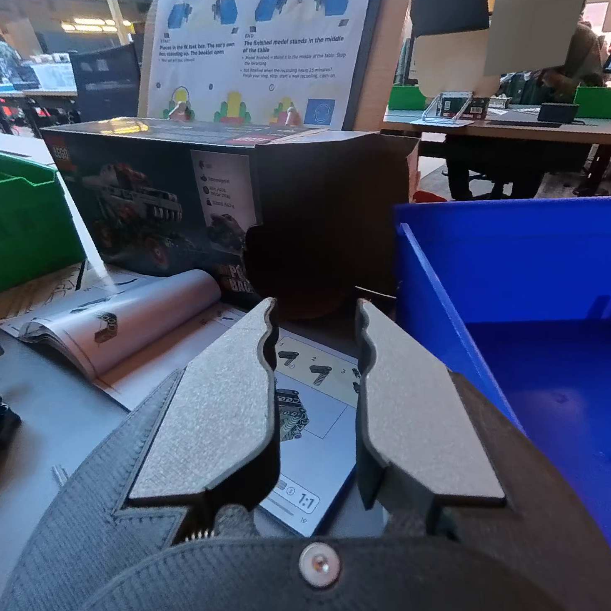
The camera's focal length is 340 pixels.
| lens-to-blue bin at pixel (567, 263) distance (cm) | 25.8 |
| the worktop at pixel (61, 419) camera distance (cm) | 22.9 |
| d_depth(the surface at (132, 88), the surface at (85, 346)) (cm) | 126.5 |
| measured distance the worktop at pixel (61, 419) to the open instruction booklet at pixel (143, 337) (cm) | 7.7 |
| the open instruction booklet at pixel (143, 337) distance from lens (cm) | 27.0 |
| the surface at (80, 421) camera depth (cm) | 22.6 |
